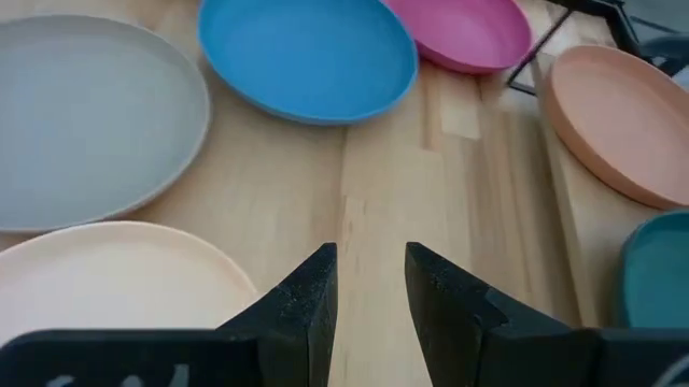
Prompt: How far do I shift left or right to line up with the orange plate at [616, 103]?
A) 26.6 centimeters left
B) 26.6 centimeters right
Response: B)

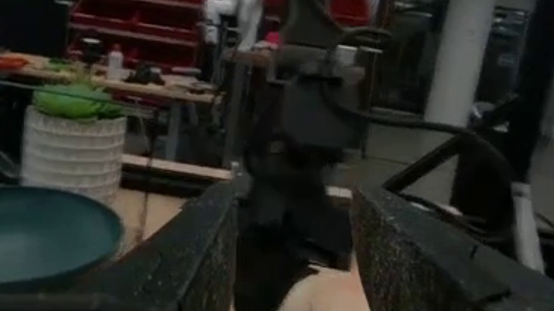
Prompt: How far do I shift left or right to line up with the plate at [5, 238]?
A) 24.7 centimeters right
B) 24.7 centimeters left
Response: B)

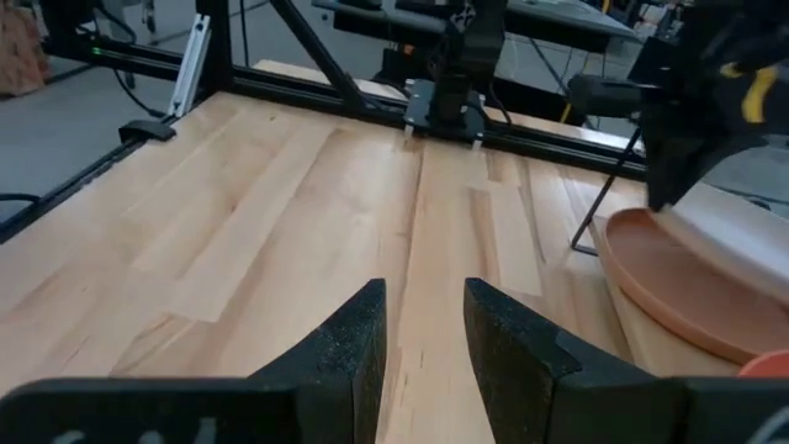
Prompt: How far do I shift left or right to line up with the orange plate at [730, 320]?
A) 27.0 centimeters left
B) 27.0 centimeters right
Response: B)

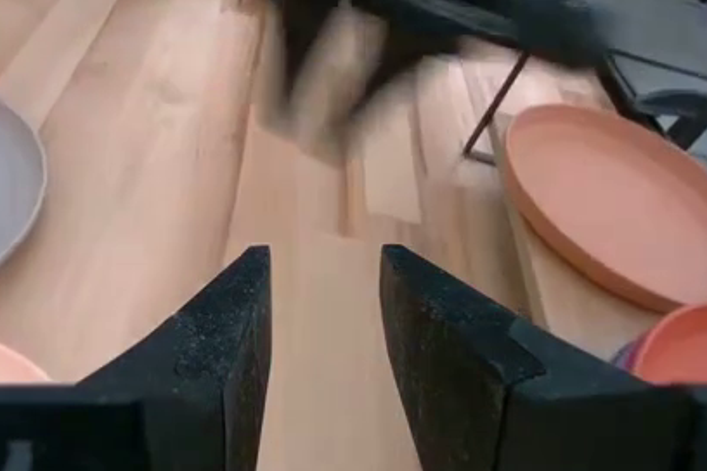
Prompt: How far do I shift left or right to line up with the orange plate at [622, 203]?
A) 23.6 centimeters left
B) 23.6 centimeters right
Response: B)

